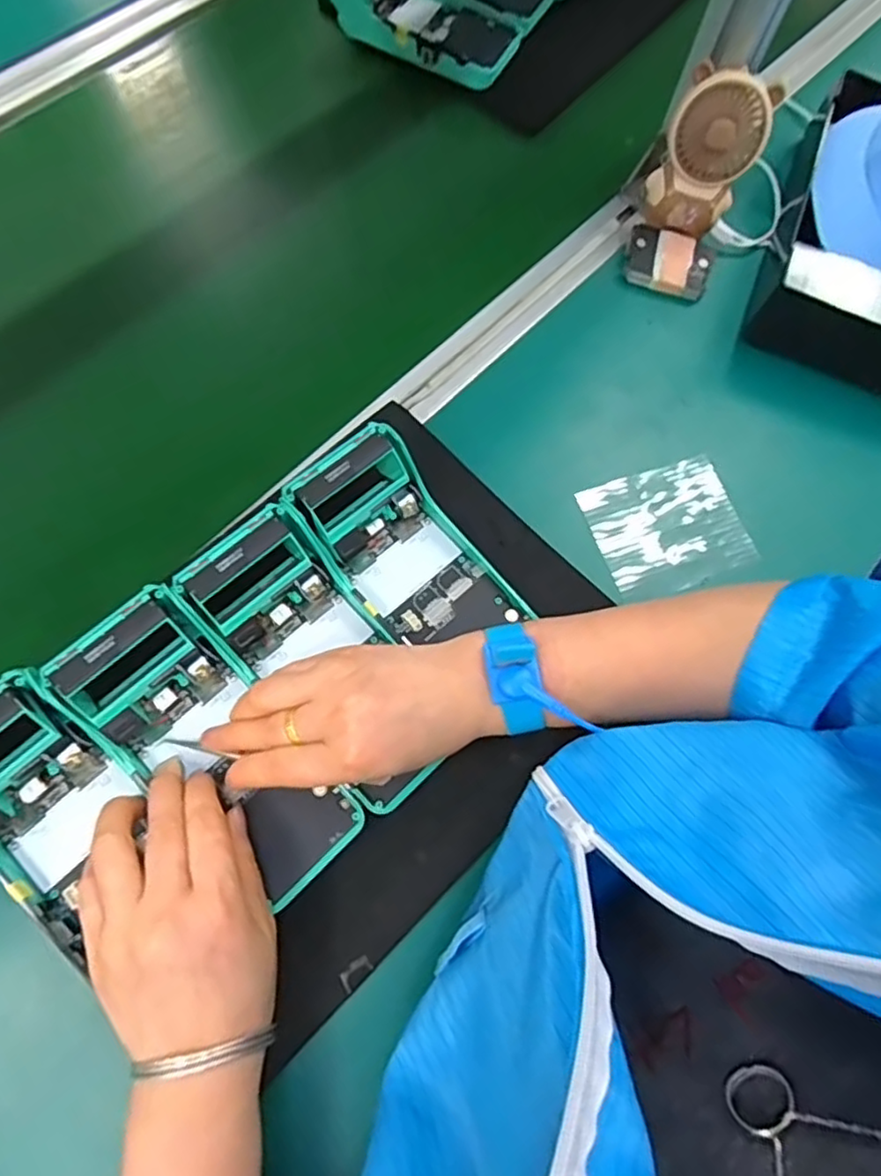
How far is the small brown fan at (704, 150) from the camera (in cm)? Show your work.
Edge pixels: (747, 69), (672, 232)
Actual size ≈ 13.5 cm
Size in pixels = √((747 - 672)² + (232 - 69)²) = 179 px
Focal length ≈ 660 px
Distance = focal length × actual size / size in pixels = 660 × 13.5 / 179 = 49.8 cm
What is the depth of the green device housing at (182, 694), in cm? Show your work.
Edge pixels: (96, 625), (324, 868)
Actual size ≈ 18.1 cm
Size in pixels = √((324 - 96)² + (868 - 625)²) = 333 px
Distance = focal length × actual size / size in pixels = 660 × 18.1 / 333 = 35.9 cm
